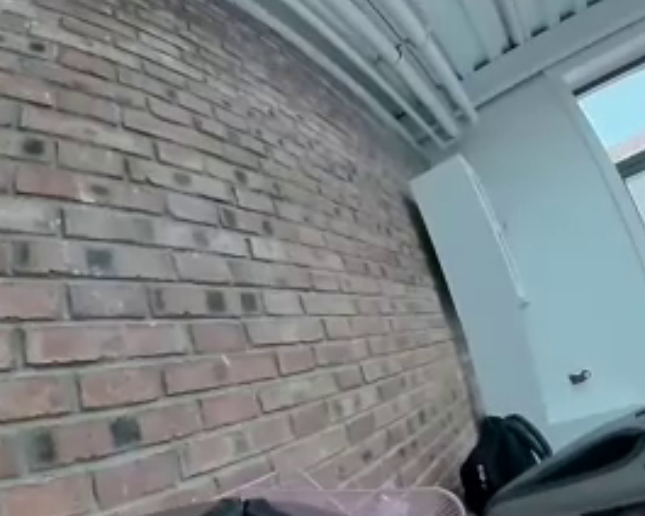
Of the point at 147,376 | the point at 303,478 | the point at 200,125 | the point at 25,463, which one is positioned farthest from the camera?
the point at 200,125

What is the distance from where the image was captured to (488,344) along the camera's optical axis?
147.8cm

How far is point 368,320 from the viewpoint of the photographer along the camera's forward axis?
3.324ft

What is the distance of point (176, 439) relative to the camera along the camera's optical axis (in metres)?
0.424

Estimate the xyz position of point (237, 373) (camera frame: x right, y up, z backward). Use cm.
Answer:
(-13.5, -18.8, -56.3)

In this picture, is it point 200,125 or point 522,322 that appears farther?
point 522,322

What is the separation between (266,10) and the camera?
4.602 ft

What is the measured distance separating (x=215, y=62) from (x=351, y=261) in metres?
0.678

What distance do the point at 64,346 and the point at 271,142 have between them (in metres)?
0.778

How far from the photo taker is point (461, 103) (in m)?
2.306

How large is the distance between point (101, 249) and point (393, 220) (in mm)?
1251

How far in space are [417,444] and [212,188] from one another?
0.874 meters

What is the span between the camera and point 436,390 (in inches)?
48.87

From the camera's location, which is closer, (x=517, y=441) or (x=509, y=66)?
(x=517, y=441)

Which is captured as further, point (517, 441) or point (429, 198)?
point (429, 198)

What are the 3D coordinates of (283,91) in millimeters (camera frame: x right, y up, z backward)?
(-116, 570, -1222)

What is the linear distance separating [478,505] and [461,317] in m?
0.810

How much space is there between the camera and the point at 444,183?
5.470 feet

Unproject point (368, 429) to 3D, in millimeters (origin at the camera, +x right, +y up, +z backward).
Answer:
(120, -394, -807)

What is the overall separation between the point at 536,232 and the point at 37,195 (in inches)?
103.01

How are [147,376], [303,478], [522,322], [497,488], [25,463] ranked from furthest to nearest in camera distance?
[522,322]
[497,488]
[303,478]
[147,376]
[25,463]

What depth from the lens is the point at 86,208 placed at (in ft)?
1.512

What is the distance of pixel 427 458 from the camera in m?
0.997
